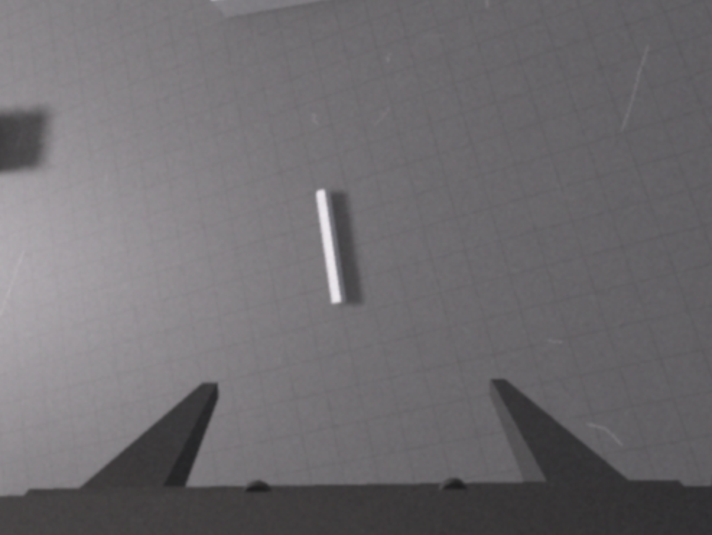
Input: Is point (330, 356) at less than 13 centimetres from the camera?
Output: no
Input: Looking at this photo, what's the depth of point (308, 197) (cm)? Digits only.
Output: 28.7
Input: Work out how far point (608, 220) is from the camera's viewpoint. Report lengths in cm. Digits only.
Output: 24.7
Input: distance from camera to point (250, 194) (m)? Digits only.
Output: 0.296
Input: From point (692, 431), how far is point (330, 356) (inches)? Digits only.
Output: 6.2
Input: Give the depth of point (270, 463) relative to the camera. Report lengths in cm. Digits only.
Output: 27.8
